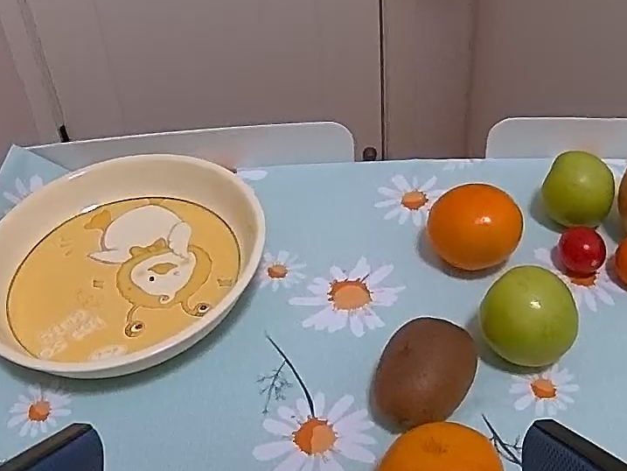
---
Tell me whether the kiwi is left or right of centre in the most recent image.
right
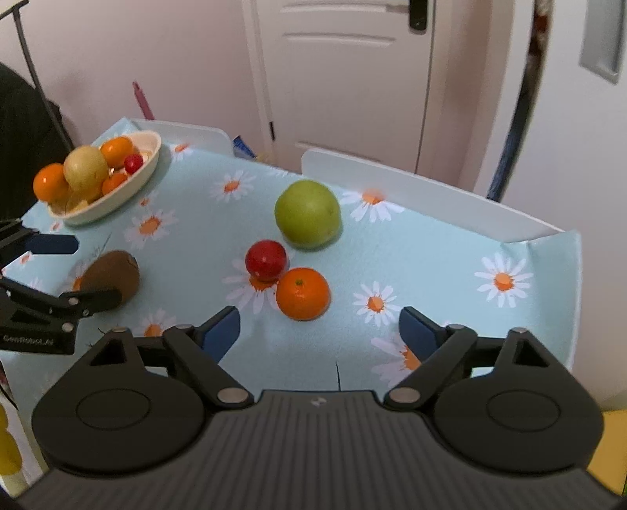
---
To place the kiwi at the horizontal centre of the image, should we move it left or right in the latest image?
right
